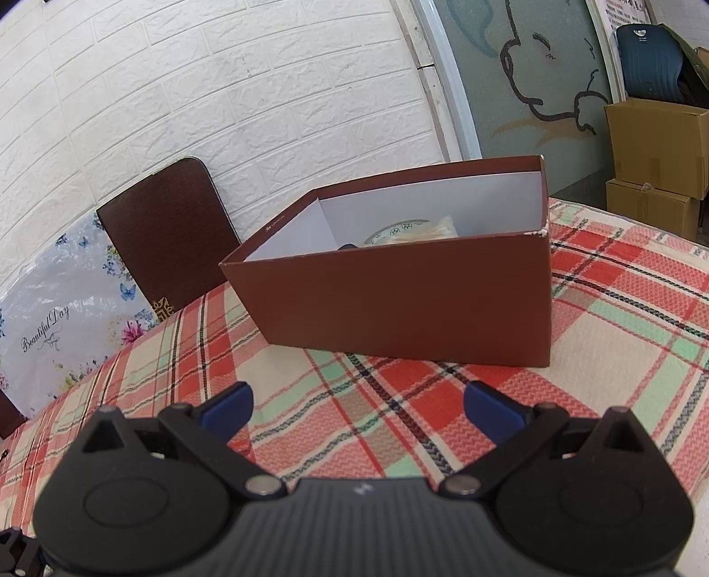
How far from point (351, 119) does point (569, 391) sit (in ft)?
1.919

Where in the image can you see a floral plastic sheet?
(52,312)

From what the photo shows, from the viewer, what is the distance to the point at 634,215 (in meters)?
0.787

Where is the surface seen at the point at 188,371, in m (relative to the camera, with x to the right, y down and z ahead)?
(-0.200, 0.097, 0.360)

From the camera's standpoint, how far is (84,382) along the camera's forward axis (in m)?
0.444

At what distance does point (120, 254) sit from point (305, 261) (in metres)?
0.438

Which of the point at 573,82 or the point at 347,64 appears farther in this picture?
the point at 573,82

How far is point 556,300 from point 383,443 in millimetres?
181

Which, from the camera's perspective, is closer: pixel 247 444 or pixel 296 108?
pixel 247 444

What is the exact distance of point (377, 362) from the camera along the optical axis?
26.9 cm

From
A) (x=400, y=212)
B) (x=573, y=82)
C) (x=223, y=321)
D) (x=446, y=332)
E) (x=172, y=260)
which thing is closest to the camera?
(x=446, y=332)

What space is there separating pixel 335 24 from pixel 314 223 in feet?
1.442

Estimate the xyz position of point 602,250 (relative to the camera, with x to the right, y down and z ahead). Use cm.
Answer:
(24.4, -4.1, 26.7)

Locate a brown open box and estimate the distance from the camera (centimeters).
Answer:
(400,307), 22.4 centimeters

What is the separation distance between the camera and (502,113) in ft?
2.255

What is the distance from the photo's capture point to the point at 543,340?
18.7 centimetres

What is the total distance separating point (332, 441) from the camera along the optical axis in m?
0.208

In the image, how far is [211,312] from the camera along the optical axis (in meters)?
0.460

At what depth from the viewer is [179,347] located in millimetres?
416

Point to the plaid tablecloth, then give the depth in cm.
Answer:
(626,321), 18.9 cm

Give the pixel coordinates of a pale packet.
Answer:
[413,232]
